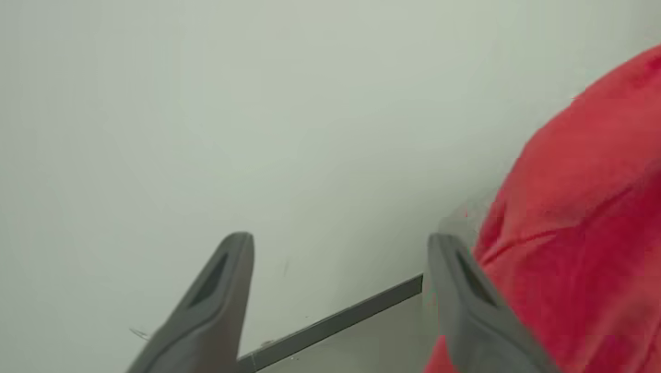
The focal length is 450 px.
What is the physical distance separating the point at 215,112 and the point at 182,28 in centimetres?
13.0

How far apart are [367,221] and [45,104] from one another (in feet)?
1.88

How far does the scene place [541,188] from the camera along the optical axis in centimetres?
11.2

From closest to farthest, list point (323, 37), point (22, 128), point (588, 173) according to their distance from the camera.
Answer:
point (588, 173)
point (22, 128)
point (323, 37)

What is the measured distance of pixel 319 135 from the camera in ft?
2.62

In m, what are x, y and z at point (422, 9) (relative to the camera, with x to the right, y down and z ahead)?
(0.168, -0.320, 0.809)

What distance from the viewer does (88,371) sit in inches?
29.24

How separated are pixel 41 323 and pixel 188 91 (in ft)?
1.36

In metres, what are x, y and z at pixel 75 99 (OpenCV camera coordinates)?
(-0.346, -0.118, 0.619)

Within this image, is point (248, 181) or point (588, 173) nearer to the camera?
point (588, 173)

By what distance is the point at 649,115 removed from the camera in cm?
11.0

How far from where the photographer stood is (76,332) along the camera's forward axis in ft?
2.35

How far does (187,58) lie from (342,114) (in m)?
0.28

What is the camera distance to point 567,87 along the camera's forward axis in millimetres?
1043

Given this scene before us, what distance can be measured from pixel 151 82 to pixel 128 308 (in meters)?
0.36

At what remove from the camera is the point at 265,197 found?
79.0cm

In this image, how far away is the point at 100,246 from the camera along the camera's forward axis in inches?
27.27

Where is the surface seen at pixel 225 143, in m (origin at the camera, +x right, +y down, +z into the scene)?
(-0.167, -0.068, 0.729)

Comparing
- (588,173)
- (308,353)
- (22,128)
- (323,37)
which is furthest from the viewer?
(308,353)

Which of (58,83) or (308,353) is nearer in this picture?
(58,83)

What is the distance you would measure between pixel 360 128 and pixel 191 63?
31.6 centimetres

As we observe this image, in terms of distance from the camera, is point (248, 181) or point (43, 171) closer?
point (43, 171)

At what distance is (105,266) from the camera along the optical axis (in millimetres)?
704
